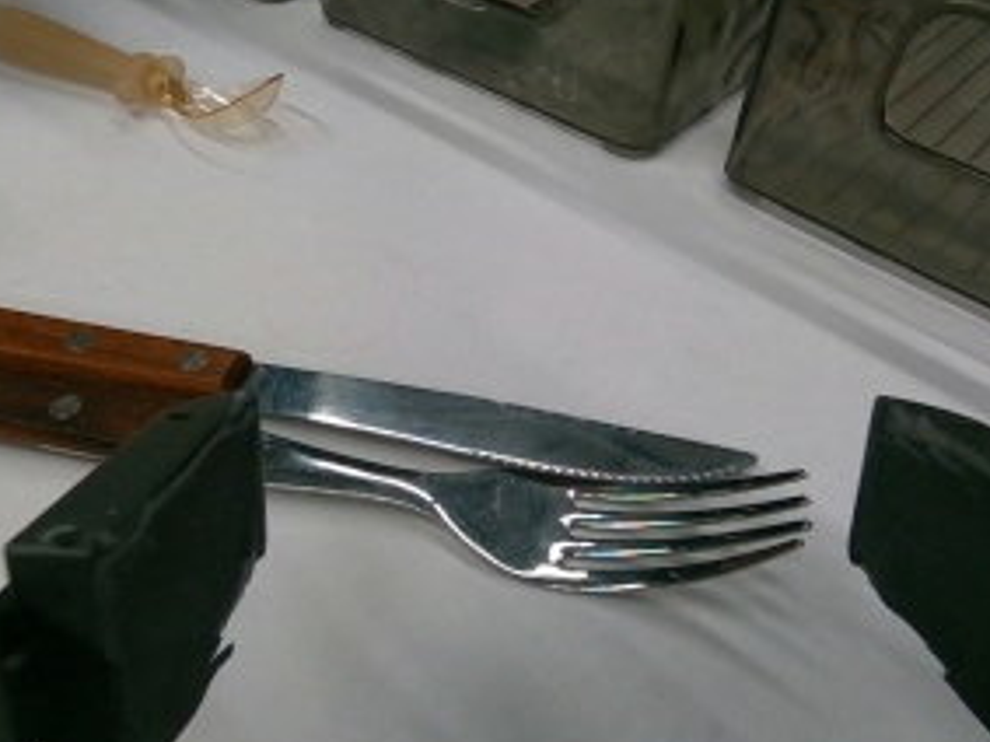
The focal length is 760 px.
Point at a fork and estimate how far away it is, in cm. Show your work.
Location: (613, 540)
Opposite edges: (525, 578), (536, 481)
Span in the image = sqrt((536 - 525)^2 + (578 - 481)^2) = 98 px
Real span ≈ 1.9 cm
Depth = focal length * real span / span in the image = 760 * 1.9 / 98 = 14.7 cm
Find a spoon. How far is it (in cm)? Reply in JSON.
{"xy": [43, 47], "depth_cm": 25.7}
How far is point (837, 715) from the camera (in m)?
0.120
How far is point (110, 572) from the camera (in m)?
0.061
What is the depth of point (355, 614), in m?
0.132
